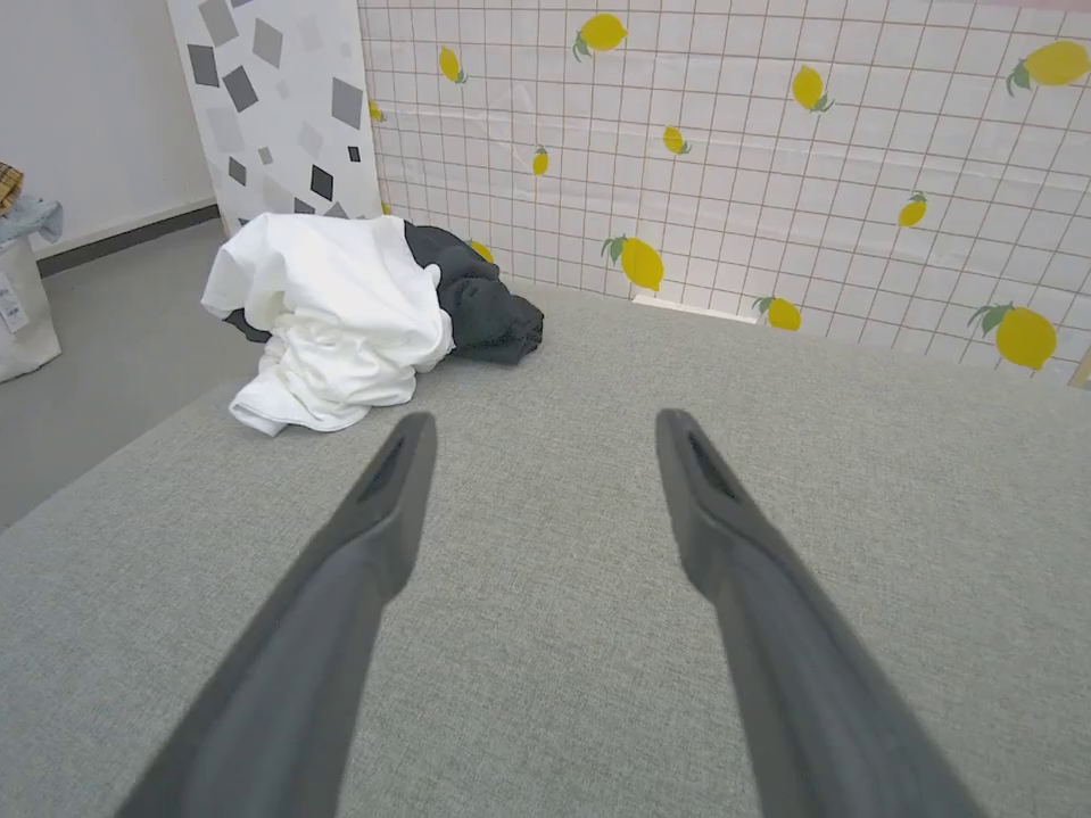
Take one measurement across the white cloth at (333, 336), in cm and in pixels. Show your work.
Actual size ≈ 12.9 cm
Endpoints: (302, 215), (355, 421)
Size in pixels = √((355 - 302)² + (421 - 215)²) = 213 px
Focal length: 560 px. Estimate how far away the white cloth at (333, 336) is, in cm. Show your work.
Depth = focal length · actual size / size in pixels = 560 · 12.9 / 213 = 33.9 cm
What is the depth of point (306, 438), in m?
0.34
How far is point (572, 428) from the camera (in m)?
0.34
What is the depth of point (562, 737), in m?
0.20
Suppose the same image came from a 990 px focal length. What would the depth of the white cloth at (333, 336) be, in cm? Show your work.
Depth = focal length · actual size / size in pixels = 990 · 12.9 / 213 = 60.0 cm
